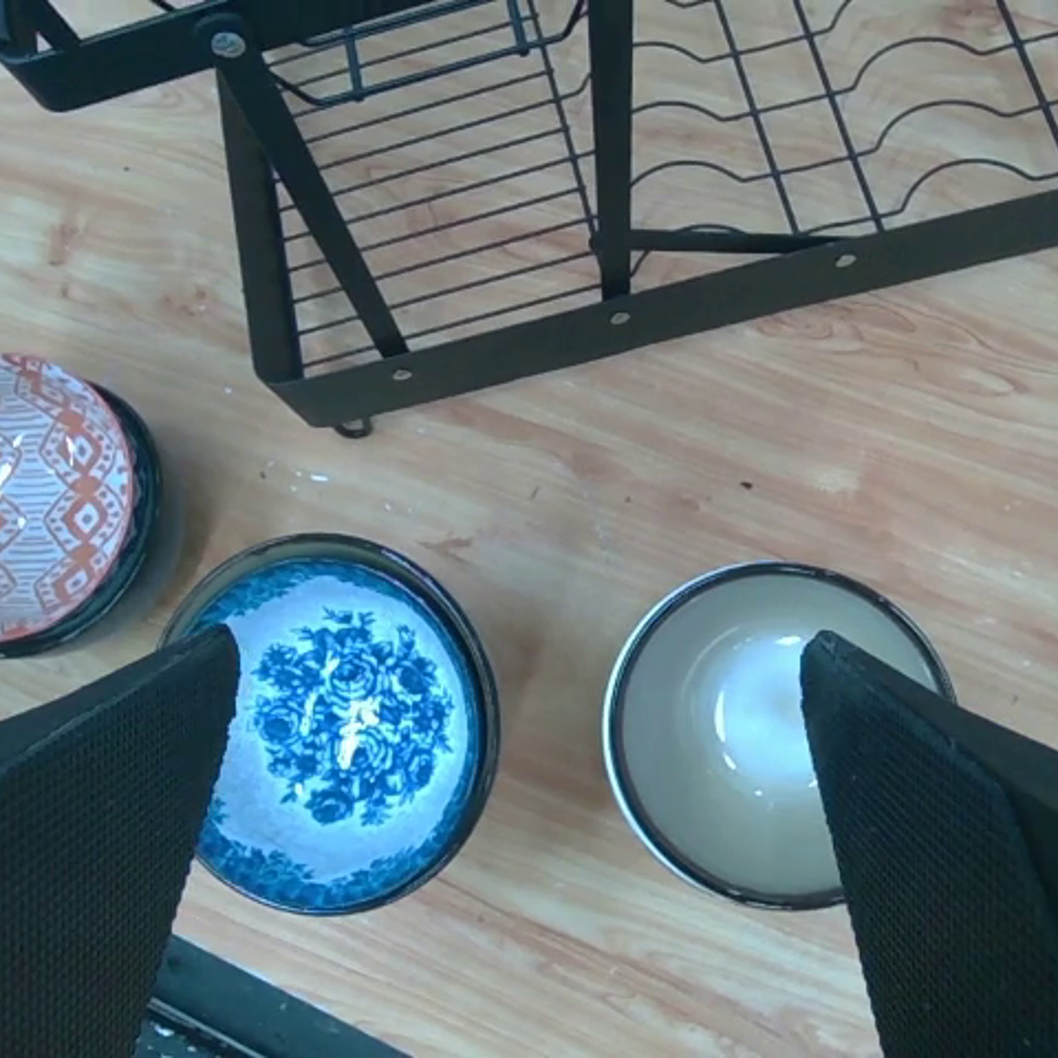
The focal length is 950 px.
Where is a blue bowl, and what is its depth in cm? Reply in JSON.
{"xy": [342, 715], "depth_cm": 37.1}
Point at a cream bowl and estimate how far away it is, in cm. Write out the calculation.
Position in the image: (741, 739)
Edge pixels: (681, 876), (840, 573)
Size in pixels = √((840 − 681)² + (876 − 573)²) = 342 px
True size ≈ 11.4 cm
Distance from the camera = focal length × true size / size in pixels = 950 × 11.4 / 342 = 31.7 cm
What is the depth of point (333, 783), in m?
0.36
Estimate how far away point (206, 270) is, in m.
0.50
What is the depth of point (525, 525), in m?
0.44
